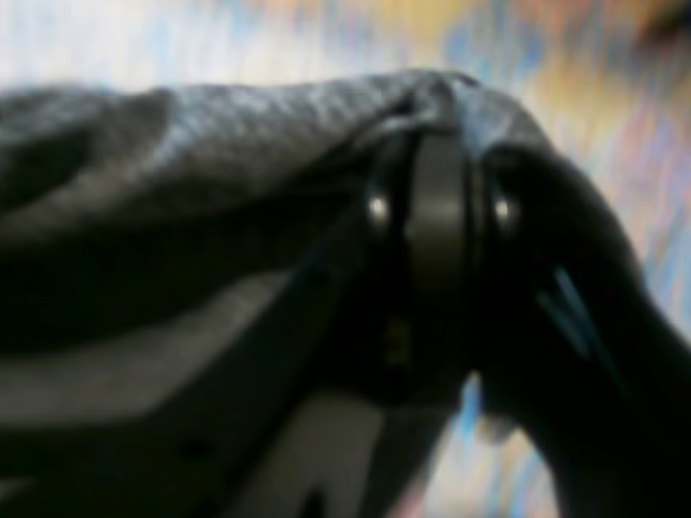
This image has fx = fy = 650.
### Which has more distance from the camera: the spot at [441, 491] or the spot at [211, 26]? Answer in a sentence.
Of the spot at [211, 26] and the spot at [441, 491], the camera is farther from the spot at [211, 26].

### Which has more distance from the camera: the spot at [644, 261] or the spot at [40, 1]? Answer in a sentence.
Of the spot at [40, 1] and the spot at [644, 261], the camera is farther from the spot at [40, 1].

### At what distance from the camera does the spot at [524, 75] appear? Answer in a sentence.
From the viewpoint of this photo, the spot at [524, 75] is 54.9 cm away.

